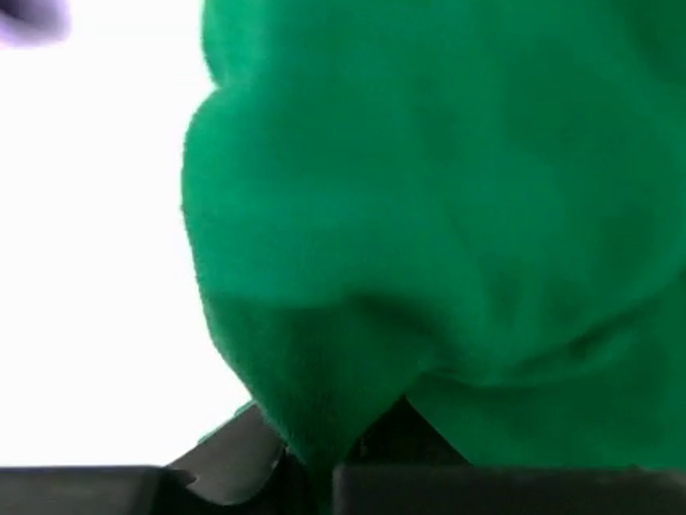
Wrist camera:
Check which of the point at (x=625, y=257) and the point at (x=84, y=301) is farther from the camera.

the point at (x=84, y=301)

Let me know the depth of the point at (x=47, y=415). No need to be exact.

27 cm

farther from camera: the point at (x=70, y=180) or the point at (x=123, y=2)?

the point at (x=70, y=180)

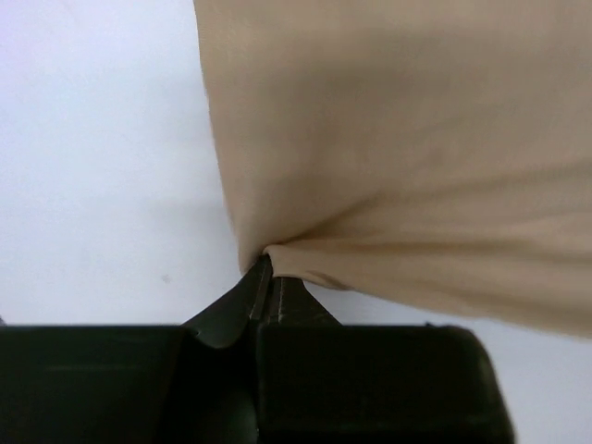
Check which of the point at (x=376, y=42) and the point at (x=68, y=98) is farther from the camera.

the point at (x=68, y=98)

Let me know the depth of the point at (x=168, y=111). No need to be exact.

14 cm

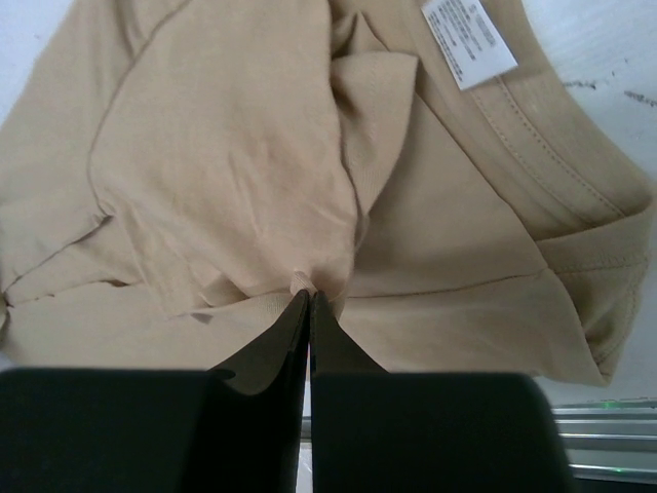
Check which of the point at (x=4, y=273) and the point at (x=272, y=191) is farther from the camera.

the point at (x=4, y=273)

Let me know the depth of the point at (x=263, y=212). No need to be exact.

20 cm

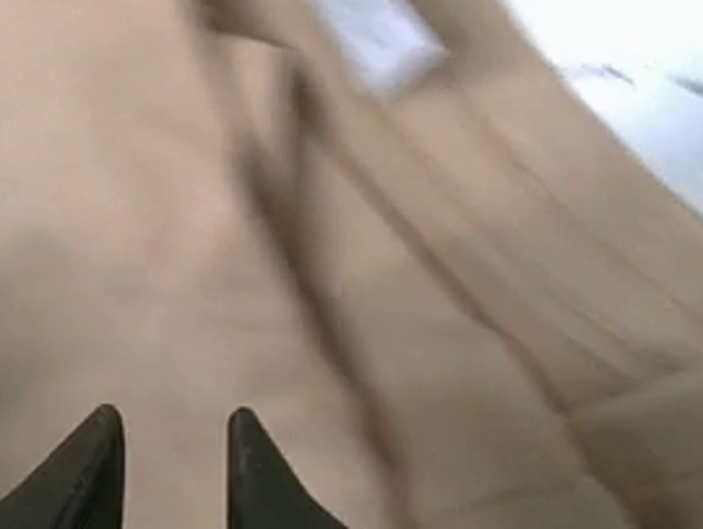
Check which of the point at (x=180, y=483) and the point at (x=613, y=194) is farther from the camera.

the point at (x=180, y=483)

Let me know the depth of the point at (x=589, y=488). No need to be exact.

19 cm

